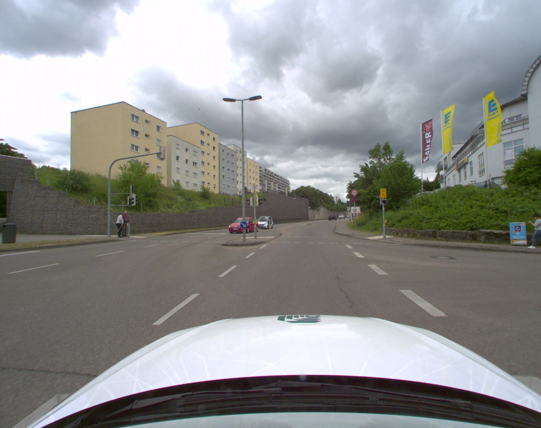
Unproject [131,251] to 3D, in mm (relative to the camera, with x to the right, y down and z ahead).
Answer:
(-6075, 1629, 12296)

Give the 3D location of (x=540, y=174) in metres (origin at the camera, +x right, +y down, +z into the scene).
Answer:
(16.31, -2.35, 14.31)

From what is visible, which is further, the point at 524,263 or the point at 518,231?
the point at 518,231

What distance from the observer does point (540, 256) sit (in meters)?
9.03

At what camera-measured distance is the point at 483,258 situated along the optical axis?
28.4 feet

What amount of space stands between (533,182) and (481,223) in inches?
211

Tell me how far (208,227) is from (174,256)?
22.5 m

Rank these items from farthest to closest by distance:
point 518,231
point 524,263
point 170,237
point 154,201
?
point 154,201 → point 170,237 → point 518,231 → point 524,263

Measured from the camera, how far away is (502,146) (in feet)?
94.8

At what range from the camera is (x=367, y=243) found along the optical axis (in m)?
14.2

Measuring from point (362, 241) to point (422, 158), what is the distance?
15.4m

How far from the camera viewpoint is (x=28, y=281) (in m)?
6.93

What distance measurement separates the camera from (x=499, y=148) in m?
29.1

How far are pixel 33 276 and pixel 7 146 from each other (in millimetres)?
54038

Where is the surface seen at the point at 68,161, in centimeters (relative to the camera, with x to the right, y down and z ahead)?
(-3539, -911, 5040)

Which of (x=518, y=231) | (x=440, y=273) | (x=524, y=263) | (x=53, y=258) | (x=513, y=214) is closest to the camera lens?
(x=440, y=273)

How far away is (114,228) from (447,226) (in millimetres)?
24332

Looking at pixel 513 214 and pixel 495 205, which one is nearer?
pixel 513 214

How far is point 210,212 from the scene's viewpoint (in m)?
34.3

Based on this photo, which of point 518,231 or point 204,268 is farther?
point 518,231

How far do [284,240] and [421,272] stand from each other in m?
10.1

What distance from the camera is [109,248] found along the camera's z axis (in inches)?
524

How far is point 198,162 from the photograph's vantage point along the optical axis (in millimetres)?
66677
